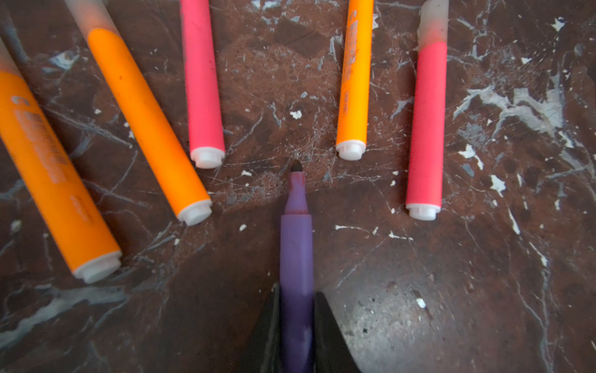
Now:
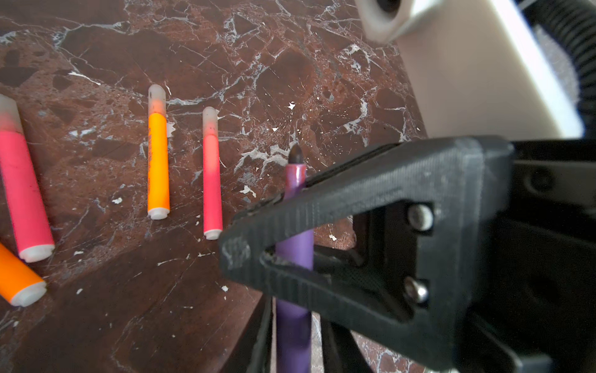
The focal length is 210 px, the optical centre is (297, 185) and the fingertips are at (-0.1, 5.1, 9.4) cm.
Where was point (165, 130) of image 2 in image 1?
[371, 22]
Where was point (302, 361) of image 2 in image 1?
out of view
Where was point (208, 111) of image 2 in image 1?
[441, 2]
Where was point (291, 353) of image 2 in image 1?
out of view
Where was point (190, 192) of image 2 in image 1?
[388, 130]
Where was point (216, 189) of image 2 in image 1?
[438, 136]
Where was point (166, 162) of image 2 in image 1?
[369, 73]
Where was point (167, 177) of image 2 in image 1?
[367, 98]
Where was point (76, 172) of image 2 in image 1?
[253, 60]
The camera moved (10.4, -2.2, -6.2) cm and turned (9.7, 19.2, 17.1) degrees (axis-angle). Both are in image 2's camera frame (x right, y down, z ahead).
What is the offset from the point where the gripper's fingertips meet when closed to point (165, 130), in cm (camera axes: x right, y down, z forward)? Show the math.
In image 1: (371, 22)
Lens distortion: small
Corrected for the turn = (371, 22) rotated by (-9.7, -19.2, -17.1) degrees = (256, 73)
Shift in x = 256 - 165 = 91 px
Pixels from centre = 256 - 297 = -41 px
Depth = (focal length * move right - pixels from centre * move ahead) / shift = (210 * 10.4 - (-41) * (-6.2)) / 91 = (2184 - 254.2) / 91 = 1929.8 / 91 = 21.2 cm
Right of the camera: about -13.3 cm
Down from the camera: about -5.2 cm
Offset = (right, down, depth) - fingertips = (-13.3, -5.2, 21.2) - (-0.1, 5.1, 9.4) = (-13.2, -10.3, 11.8) cm
Would the fingertips close on that exact spot? no
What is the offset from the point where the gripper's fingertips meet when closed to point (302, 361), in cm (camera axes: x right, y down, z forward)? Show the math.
In image 1: out of view, so can't triangulate
Estimated depth: about 8.7 cm
Right of the camera: about 0.2 cm
Down from the camera: about 6.9 cm
Offset = (right, down, depth) - fingertips = (0.2, 6.9, 8.7) - (-0.1, 5.1, 9.4) = (0.3, 1.8, -0.7) cm
Would the fingertips close on that exact spot? maybe
